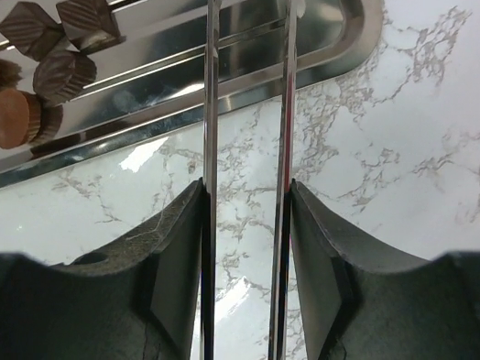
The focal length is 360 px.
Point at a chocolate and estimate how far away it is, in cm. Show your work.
Position in the image: (86, 18)
Opposite edges: (64, 29), (110, 13)
Size in pixels = sqrt((110 - 64)**2 + (29 - 13)**2) = 49 px
Physical size ~ 2.8 cm
Depth = focal length * physical size / size in pixels = 360 * 2.8 / 49 = 20.6 cm
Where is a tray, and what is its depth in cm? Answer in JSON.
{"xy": [146, 94], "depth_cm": 22.3}
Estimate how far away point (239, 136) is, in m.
0.22
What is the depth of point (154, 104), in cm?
22.3
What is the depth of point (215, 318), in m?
0.23
